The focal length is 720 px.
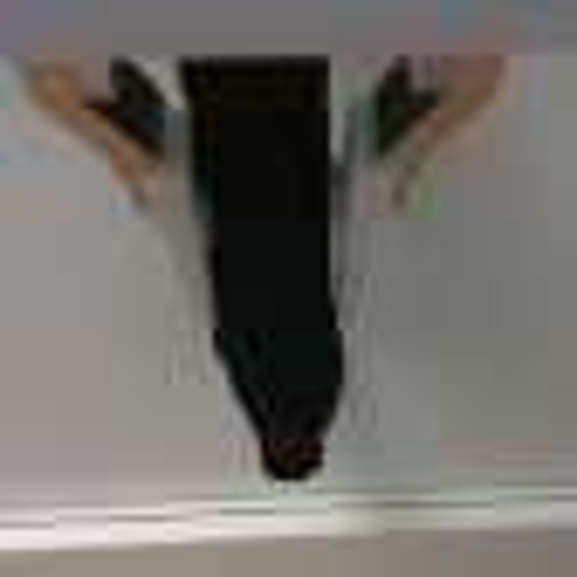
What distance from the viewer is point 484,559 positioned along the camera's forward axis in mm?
522

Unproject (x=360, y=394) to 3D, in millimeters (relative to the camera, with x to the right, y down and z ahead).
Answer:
(51, 83, 564)

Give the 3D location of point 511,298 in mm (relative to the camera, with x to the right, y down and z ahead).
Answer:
(160, 7, 535)

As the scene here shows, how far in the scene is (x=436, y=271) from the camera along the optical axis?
52.0cm

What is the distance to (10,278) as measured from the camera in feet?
1.492

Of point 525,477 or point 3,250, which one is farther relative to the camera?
point 525,477

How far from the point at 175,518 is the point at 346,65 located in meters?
0.344

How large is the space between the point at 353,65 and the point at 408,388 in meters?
0.270

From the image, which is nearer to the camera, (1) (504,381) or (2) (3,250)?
(2) (3,250)

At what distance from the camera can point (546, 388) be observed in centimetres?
57.5

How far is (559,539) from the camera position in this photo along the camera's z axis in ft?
1.735

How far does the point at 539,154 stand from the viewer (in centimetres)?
48.4

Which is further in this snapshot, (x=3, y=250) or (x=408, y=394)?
(x=408, y=394)

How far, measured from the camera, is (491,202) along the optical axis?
1.633ft

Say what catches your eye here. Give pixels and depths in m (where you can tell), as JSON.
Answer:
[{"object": "black handle", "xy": [264, 257]}, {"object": "white door panel", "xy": [484, 346], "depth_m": 0.553}]

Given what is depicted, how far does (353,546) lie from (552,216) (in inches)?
10.84

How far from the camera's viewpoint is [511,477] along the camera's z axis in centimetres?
61.7

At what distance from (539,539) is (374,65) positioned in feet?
1.177
